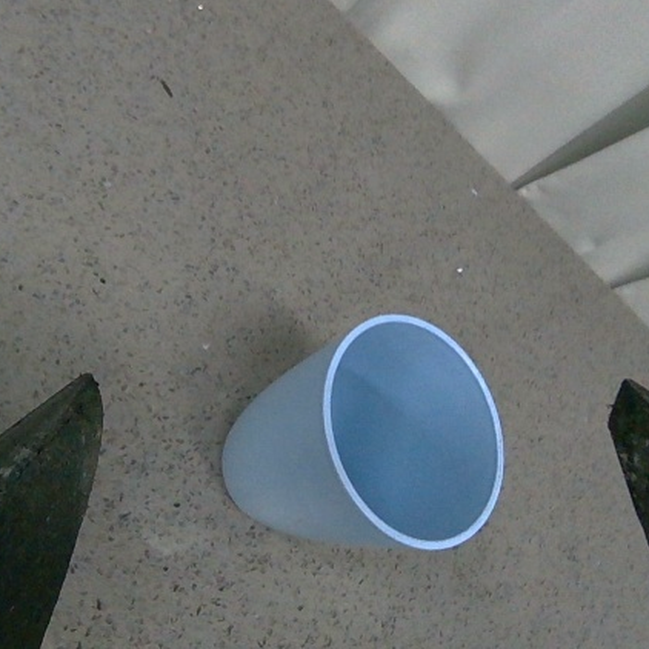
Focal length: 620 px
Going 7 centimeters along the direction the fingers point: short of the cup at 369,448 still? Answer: yes
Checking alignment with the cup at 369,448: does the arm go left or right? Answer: My answer: right.
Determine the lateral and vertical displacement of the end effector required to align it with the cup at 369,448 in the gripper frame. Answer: Shift 2.2 centimeters to the right and 12.8 centimeters down.
